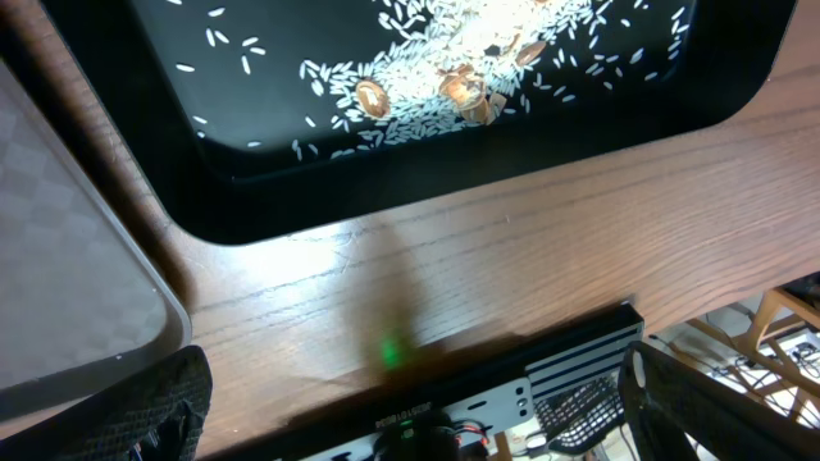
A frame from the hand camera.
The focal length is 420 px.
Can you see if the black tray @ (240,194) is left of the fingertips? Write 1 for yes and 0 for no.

1

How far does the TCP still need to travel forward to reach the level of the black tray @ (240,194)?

0.116 meters

